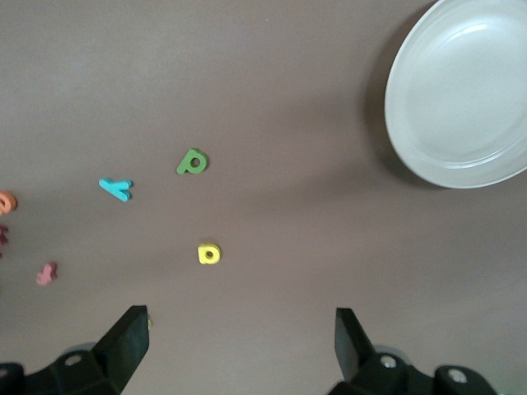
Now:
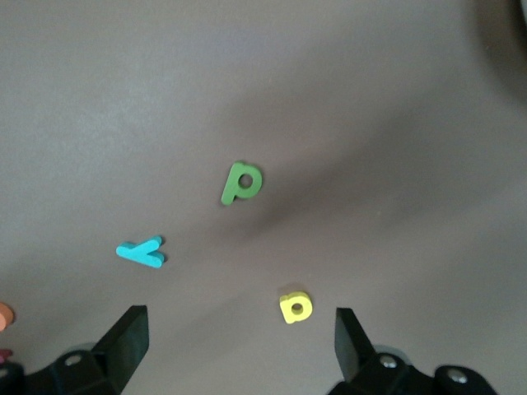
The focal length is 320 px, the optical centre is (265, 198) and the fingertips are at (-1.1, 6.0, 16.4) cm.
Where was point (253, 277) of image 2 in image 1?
[185, 226]
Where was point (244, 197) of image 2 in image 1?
[192, 172]
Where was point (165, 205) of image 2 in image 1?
[140, 162]
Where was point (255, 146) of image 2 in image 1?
[207, 142]
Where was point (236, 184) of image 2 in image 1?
[189, 163]
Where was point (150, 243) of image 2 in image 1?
[123, 183]
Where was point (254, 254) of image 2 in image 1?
[189, 211]
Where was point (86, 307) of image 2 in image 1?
[68, 213]
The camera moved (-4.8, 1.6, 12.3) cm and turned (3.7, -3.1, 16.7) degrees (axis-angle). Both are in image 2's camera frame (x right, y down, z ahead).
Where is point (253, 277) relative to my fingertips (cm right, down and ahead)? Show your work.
Match in image 1: (185, 226)
Lens distortion: small
With the camera's turn undone = (185, 226) rotated by (-3.7, 3.1, -16.7) degrees = (217, 266)
Parallax in x = 217 - 253 = -36 px
Pixels from centre = 217 - 265 = -48 px
Depth = (focal length * move right - pixels from centre * move ahead) / parallax = (320 * (-4.8) - (-48) * 12.3) / (-36) = (-1536 - (-590.4)) / (-36) = -945.6 / (-36) = 26.3 cm
Right of the camera = (x - centre x) * depth / focal length = (253 - 265) * 26.3 / 320 = -1.0 cm
Down from the camera = (y - centre y) * depth / focal length = (277 - 198) * 26.3 / 320 = 6.5 cm
From the fingertips = (right, down, depth) - fingertips = (-1.0, 6.5, 26.3) - (-1.1, 6.0, 16.4) = (0.1, 0.5, 9.9) cm
If I closed now, would that point be between the fingertips? no
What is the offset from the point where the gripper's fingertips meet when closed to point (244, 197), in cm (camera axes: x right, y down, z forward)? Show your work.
Match in image 1: (192, 172)
Lens distortion: small
With the camera's turn undone = (192, 172) rotated by (-3.7, 3.1, -16.7) degrees = (208, 212)
Parallax in x = 208 - 244 = -36 px
Pixels from centre = 208 - 265 = -57 px
Depth = (focal length * move right - pixels from centre * move ahead) / parallax = (320 * (-4.8) - (-57) * 12.3) / (-36) = (-1536 - (-701.1)) / (-36) = -834.9 / (-36) = 23.2 cm
Right of the camera = (x - centre x) * depth / focal length = (244 - 265) * 23.2 / 320 = -1.5 cm
Down from the camera = (y - centre y) * depth / focal length = (197 - 198) * 23.2 / 320 = -0.1 cm
From the fingertips = (right, down, depth) - fingertips = (-1.5, -0.1, 23.2) - (-1.1, 6.0, 16.4) = (-0.4, -6.1, 6.8) cm
If I closed now, would that point be between the fingertips? no
